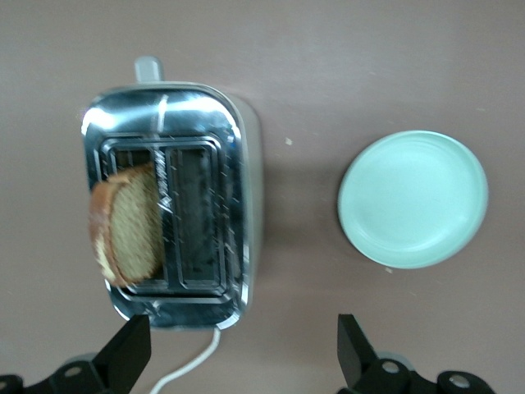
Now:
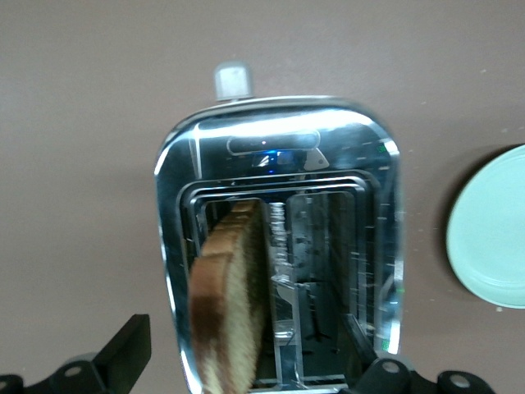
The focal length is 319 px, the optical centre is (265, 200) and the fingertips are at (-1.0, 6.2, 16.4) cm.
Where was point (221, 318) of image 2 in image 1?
[108, 216]
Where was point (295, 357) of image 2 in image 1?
[176, 263]
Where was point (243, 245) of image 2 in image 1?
[141, 181]
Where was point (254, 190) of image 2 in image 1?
[146, 143]
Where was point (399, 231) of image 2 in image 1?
[242, 177]
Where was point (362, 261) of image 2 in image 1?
[217, 196]
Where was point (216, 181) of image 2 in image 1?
[121, 136]
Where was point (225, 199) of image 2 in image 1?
[127, 148]
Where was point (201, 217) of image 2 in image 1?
[112, 159]
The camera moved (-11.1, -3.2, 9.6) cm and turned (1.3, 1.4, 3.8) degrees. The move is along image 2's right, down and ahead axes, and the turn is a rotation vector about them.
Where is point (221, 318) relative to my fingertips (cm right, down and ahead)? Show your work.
Same point in image 1: (108, 216)
Lens distortion: small
Without the rotation = (108, 216) rotated by (-1.3, -1.4, -3.8) degrees = (100, 234)
Shift in x = 100 − 221 = -121 px
Pixels from centre = 100 − 265 = -165 px
Depth = (focal length × move right − pixels from centre × move ahead) / shift = (319 × (-11.1) − (-165) × 9.6) / (-121) = (-3540.9 − (-1584)) / (-121) = -1956.9 / (-121) = 16.2 cm
Right of the camera = (x − centre x) × depth / focal length = (221 − 265) × 16.2 / 319 = -2.2 cm
Down from the camera = (y − centre y) × depth / focal length = (318 − 200) × 16.2 / 319 = 6.0 cm
Offset = (right, down, depth) − fingertips = (-2.2, 6.0, 16.2) − (-1.0, 6.2, 16.4) = (-1.2, -0.2, -0.2) cm
Between the fingers? yes
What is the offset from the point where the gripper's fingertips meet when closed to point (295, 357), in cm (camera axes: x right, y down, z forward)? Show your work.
Same point in image 1: (176, 263)
Lens distortion: small
Without the rotation = (176, 263) rotated by (-1.3, -1.4, -3.8) degrees = (172, 277)
Shift in x = 172 − 295 = -123 px
Pixels from centre = 172 − 265 = -93 px
Depth = (focal length × move right − pixels from centre × move ahead) / shift = (319 × (-11.1) − (-93) × 9.6) / (-123) = (-3540.9 − (-892.8)) / (-123) = -2648.1 / (-123) = 21.5 cm
Right of the camera = (x − centre x) × depth / focal length = (295 − 265) × 21.5 / 319 = 2.0 cm
Down from the camera = (y − centre y) × depth / focal length = (357 − 200) × 21.5 / 319 = 10.6 cm
Offset = (right, down, depth) − fingertips = (2.0, 10.6, 21.5) − (-1.0, 6.2, 16.4) = (3.0, 4.4, 5.1) cm
Between the fingers? no
